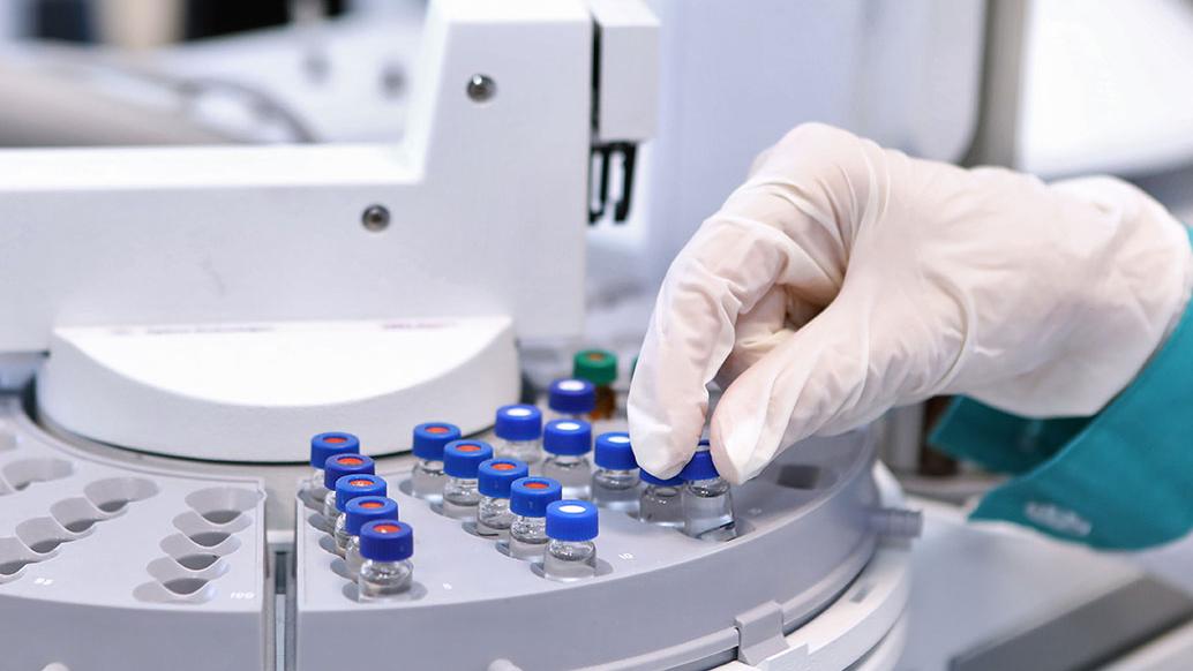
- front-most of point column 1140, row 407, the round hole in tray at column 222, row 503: round hole in tray at column 222, row 503
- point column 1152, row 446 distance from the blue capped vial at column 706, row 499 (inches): 6
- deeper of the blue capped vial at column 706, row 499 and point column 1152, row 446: point column 1152, row 446
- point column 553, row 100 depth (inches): 20
